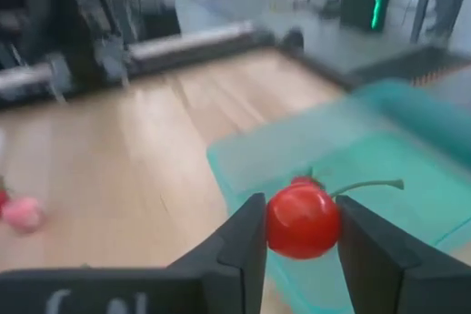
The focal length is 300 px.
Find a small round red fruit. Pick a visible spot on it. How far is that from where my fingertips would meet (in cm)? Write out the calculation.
Where the fingertips would meet: at (304, 213), depth ≈ 10.9 cm
Small round red fruit: at (304, 219), depth ≈ 9.2 cm
Ahead = object depth - fingertip depth = 9.2 - 10.9 = -1.7 cm
Right of the fingertips ≈ -0.2 cm
Down from the fingertips ≈ -0.1 cm
Total distance = √(ahead² + right² + down²) = √((-1.7)² + (-0.2)² + (-0.1)²) = 1.7 cm
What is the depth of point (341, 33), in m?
3.222
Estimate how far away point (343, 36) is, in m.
3.145
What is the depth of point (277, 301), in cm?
23.4
